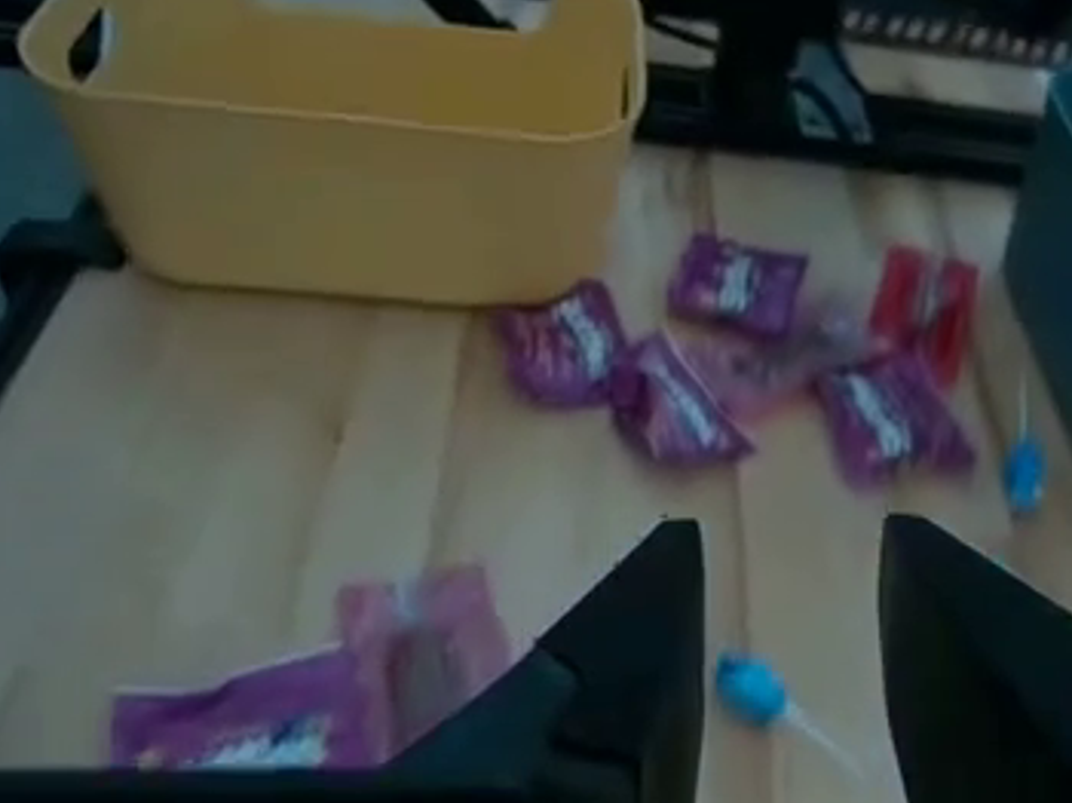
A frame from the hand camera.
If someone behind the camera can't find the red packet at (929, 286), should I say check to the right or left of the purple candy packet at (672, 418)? right
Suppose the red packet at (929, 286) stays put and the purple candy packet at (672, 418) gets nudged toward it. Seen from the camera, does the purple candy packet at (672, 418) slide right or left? right
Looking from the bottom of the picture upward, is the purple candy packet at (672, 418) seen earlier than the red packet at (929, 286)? yes
